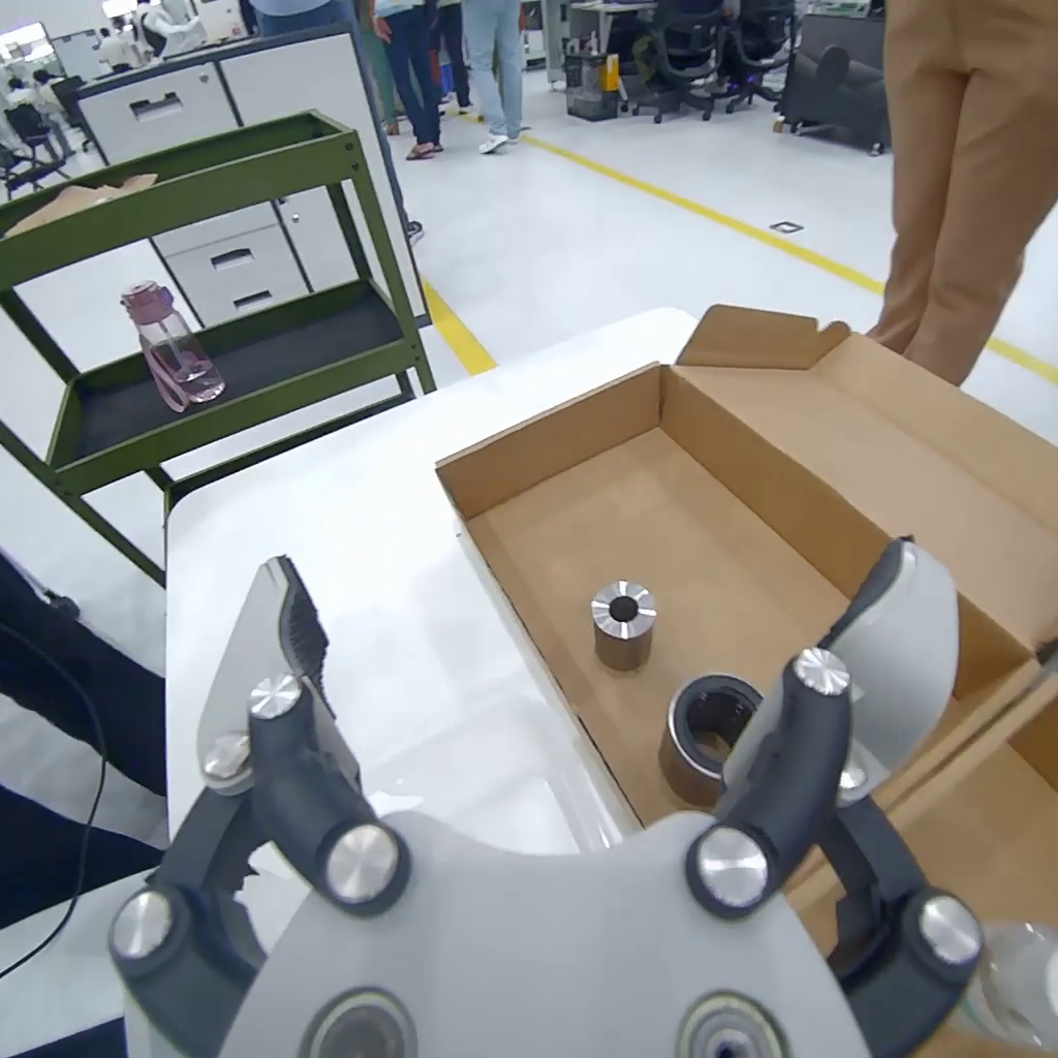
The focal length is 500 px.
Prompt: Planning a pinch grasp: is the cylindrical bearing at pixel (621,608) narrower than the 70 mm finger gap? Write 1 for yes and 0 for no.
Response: 1

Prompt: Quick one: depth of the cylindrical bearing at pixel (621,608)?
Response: 303 mm

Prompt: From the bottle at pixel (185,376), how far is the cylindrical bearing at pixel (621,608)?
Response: 996 mm

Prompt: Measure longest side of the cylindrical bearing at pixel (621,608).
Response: 58 mm

